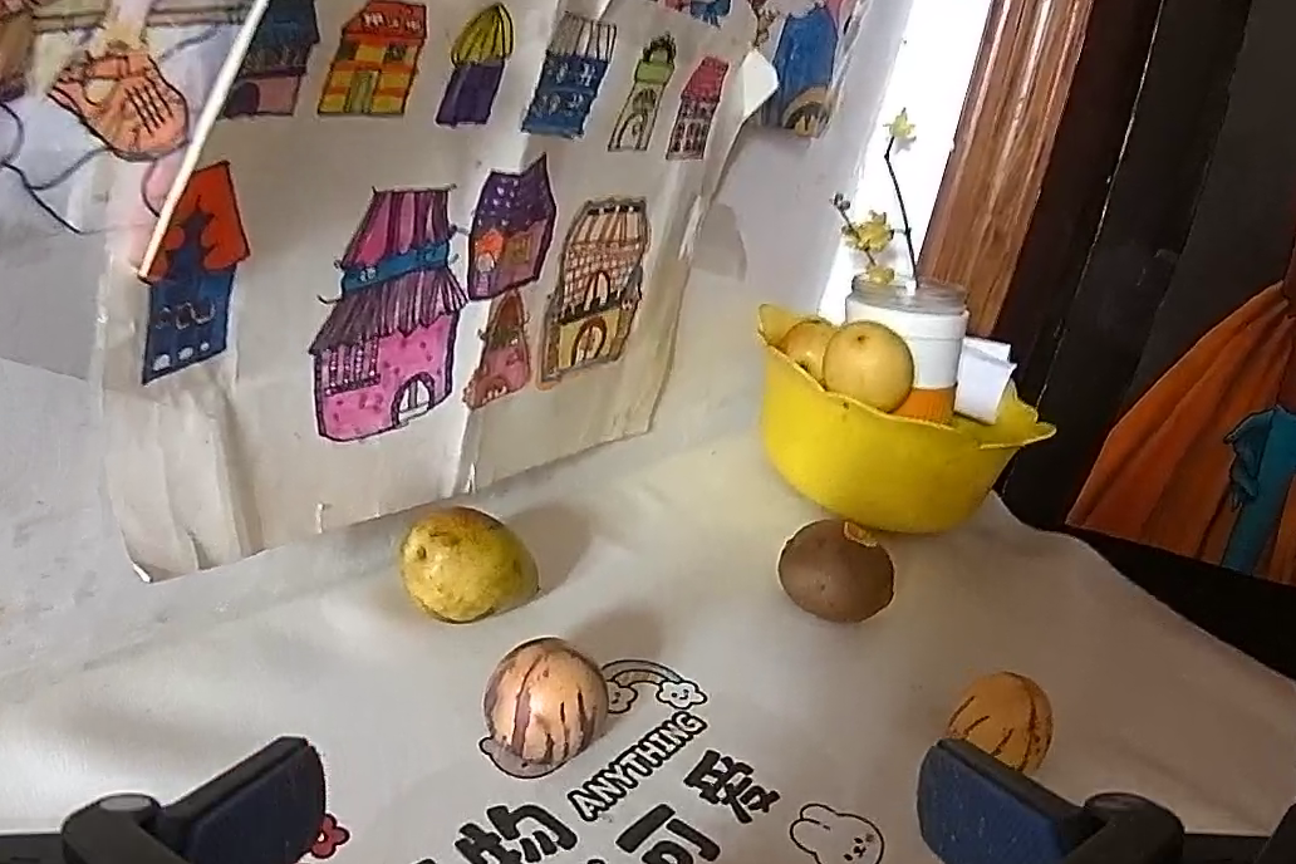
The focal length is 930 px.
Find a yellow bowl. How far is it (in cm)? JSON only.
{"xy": [902, 475], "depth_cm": 56.3}
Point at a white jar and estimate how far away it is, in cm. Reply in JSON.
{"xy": [929, 317], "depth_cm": 55.7}
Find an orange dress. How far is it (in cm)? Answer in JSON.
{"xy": [1292, 344], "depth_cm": 83.5}
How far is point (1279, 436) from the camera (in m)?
0.889
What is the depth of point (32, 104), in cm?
22.3
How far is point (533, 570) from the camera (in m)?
0.438
